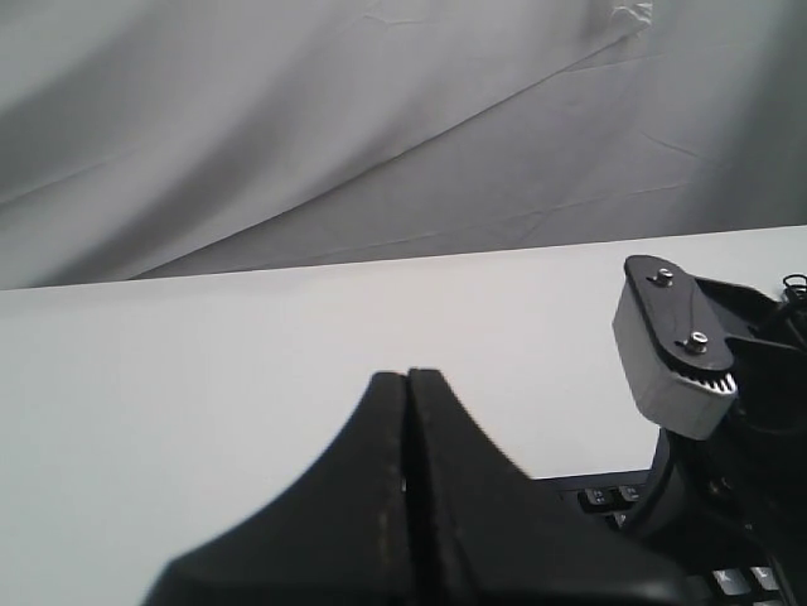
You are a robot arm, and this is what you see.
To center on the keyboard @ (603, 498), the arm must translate right.
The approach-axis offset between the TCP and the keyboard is 15.8 cm.
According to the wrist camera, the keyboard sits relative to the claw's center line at 14.6 cm down.
